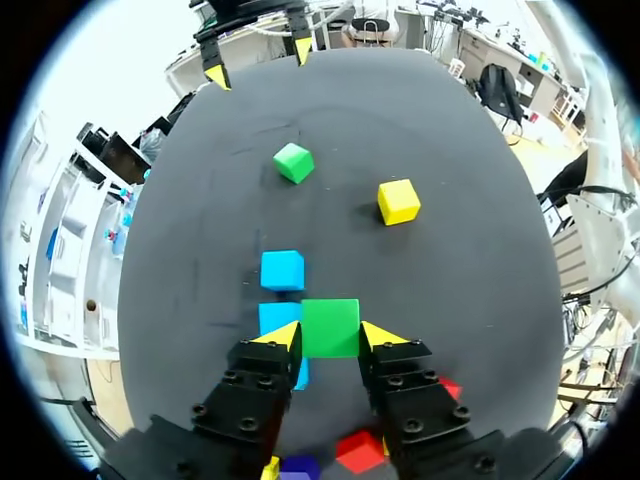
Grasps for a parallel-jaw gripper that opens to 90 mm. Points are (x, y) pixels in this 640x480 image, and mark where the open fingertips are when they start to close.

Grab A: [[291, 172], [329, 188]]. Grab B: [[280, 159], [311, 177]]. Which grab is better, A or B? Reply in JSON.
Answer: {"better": "B", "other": "finger_hits_object"}

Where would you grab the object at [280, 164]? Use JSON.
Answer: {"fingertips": [[277, 183], [312, 153]]}

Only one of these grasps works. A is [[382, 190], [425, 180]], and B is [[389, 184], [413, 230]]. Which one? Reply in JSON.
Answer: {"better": "B", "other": "finger_hits_object"}

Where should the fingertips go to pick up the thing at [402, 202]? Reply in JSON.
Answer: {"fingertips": [[366, 210], [425, 210]]}

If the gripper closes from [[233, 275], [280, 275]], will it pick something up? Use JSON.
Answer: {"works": false, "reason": "finger_hits_object"}

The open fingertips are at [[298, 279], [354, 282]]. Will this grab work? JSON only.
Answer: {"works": false, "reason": "finger_hits_object"}

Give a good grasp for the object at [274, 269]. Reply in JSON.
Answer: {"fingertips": [[264, 311], [305, 235]]}

